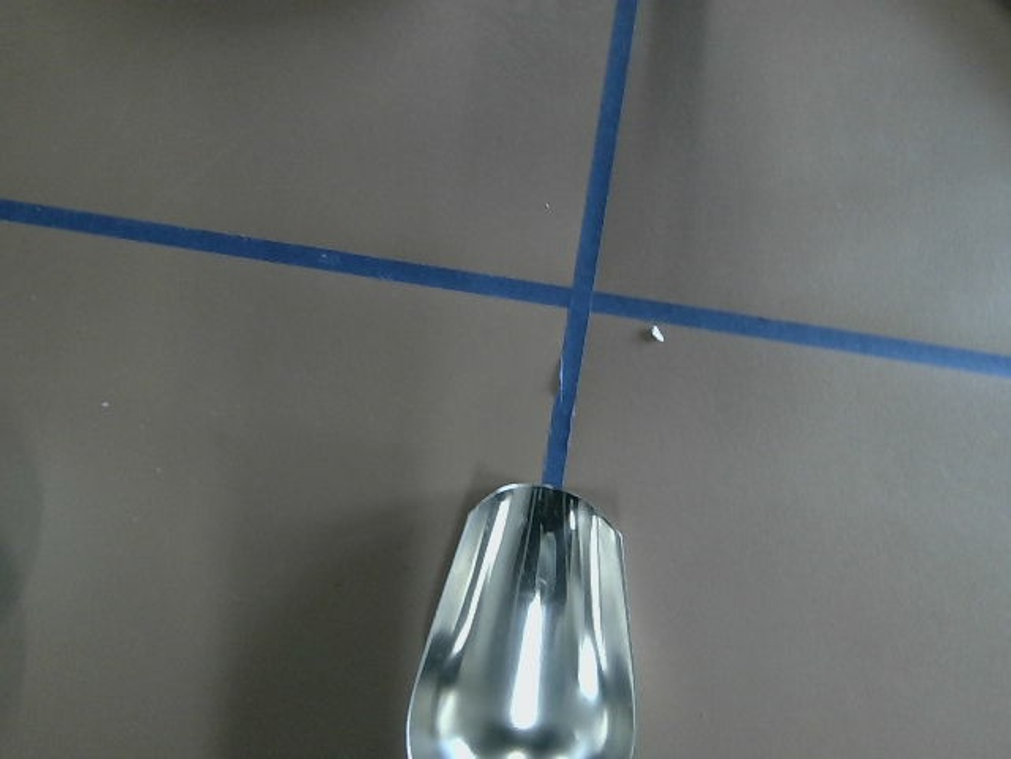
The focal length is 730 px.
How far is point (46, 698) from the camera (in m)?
0.345
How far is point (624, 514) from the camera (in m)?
0.346
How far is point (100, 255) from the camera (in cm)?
34.4
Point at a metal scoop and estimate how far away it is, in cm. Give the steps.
Position in the image: (525, 675)
Endpoints: (433, 622), (627, 622)
Size in pixels = 627 − 433 = 194 px
Actual size ≈ 8.8 cm
Distance from the camera = focal length × actual size / size in pixels = 730 × 8.8 / 194 = 33.1 cm
